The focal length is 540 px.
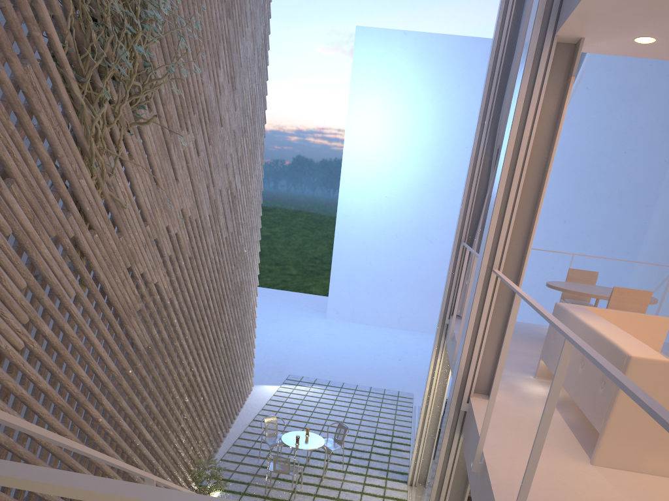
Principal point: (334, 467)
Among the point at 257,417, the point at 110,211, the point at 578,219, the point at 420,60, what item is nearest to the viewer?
the point at 110,211

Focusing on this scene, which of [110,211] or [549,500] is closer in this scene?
[549,500]

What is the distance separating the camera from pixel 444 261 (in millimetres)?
9408

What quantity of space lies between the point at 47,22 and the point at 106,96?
10.9 inches

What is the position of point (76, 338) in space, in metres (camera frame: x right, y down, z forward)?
(-0.92, -0.46, 1.92)

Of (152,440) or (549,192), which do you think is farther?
(549,192)

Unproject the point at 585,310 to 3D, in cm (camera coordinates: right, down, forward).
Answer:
(103, -64, 221)

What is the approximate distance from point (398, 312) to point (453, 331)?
22.5ft

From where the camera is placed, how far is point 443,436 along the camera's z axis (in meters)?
2.24

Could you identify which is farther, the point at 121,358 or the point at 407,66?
the point at 407,66

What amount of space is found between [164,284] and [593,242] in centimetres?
851

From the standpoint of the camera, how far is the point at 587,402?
179cm

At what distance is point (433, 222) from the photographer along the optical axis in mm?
9166

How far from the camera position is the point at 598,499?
1.46 meters

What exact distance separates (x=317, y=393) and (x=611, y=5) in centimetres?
496

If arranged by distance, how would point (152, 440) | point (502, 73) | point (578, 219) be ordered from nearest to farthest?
point (152, 440), point (502, 73), point (578, 219)

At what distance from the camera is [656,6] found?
4.41 ft

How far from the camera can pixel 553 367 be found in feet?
7.40

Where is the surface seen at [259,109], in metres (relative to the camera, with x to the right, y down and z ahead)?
(-0.65, -3.09, 4.65)

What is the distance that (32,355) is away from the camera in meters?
1.78

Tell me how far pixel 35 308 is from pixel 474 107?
352 inches

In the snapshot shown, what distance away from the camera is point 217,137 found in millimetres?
3433

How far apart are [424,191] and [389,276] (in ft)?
4.82
